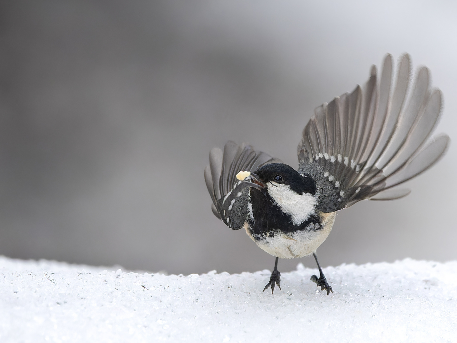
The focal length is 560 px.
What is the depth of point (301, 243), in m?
0.26
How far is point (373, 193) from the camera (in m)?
0.24
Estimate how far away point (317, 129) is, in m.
0.28
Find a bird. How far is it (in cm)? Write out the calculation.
Location: (331, 164)
Opposite edges: (231, 228), (440, 94)
Span in the image = √((440 - 231)² + (228 - 94)²) = 248 px
Real span ≈ 11.3 cm
Depth = focal length × real span / span in the image = 560 × 11.3 / 248 = 25.5 cm
